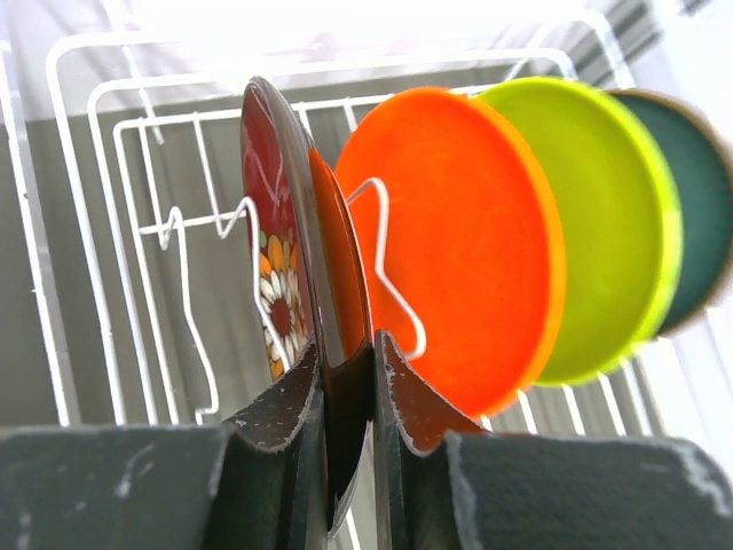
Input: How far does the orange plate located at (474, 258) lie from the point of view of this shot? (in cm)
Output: 18.1 cm.
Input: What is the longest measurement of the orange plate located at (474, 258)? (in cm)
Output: Around 13.0 cm, longest side.
